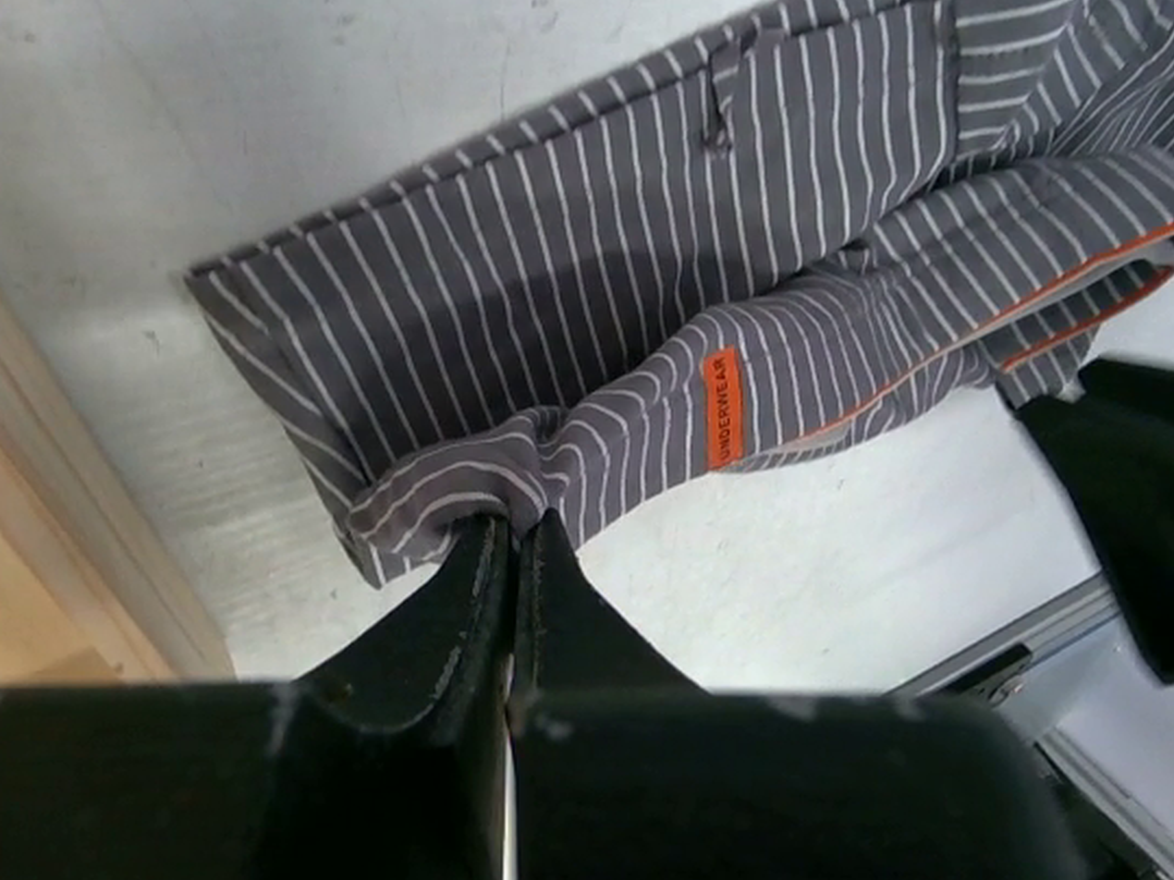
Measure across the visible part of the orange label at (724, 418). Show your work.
True size ~ 2.8 cm
Edge pixels: (721, 349), (727, 465)
Size in the image = sqrt((727 - 721)**2 + (465 - 349)**2) = 116 px
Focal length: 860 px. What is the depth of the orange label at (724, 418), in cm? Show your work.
Distance from the camera = focal length * true size / size in the image = 860 * 2.8 / 116 = 20.8 cm
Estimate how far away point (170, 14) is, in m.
0.132
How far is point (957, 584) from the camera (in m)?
0.456
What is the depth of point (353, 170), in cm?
16.2
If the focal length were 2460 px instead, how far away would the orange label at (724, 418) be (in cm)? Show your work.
Distance from the camera = focal length * true size / size in the image = 2460 * 2.8 / 116 = 59.4 cm
